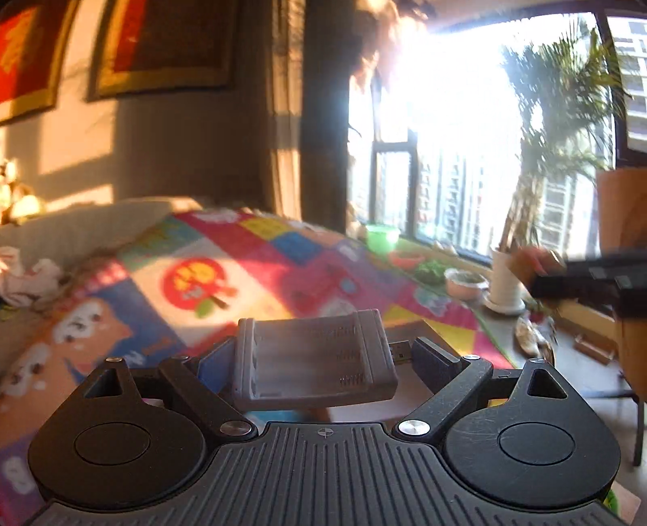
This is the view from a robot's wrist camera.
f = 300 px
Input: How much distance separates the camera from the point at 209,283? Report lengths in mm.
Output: Approximately 548 mm.
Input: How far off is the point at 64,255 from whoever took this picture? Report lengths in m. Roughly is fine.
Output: I'd estimate 0.87 m.
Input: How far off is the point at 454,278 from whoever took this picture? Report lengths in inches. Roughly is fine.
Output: Around 86 in.
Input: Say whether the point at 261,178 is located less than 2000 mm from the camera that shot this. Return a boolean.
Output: true
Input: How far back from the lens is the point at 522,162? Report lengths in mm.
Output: Somewhere near 1570 mm.
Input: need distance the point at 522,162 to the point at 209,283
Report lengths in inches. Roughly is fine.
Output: Around 76 in, point to point.
